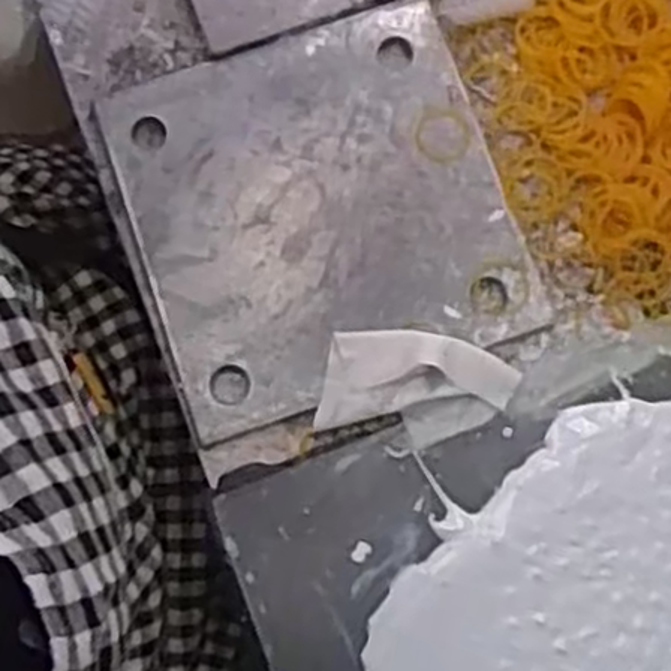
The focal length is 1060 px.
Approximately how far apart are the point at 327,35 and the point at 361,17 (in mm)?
21

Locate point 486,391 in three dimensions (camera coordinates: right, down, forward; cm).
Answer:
(7.5, 2.7, 54.0)

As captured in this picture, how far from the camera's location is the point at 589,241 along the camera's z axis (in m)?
0.556

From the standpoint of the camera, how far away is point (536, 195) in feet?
1.851

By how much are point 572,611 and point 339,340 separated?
17.2cm

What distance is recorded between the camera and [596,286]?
0.557m

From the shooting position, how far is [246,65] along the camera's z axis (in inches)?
22.27

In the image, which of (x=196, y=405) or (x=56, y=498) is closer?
(x=56, y=498)

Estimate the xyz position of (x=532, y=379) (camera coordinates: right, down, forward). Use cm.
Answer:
(10.1, 2.1, 55.1)

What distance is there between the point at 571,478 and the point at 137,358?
248mm

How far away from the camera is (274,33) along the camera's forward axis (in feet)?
1.854

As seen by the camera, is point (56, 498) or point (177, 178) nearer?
point (56, 498)

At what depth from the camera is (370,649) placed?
529 millimetres

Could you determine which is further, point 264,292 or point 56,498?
point 264,292

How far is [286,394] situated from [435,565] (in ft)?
0.362

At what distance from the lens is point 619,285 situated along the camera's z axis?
1.825 feet

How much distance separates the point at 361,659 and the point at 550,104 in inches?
11.81

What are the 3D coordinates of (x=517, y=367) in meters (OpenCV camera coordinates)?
(0.093, 0.015, 0.550)

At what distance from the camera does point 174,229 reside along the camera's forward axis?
55.4 cm

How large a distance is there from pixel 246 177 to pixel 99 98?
9.3 centimetres

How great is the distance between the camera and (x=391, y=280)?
21.75 inches
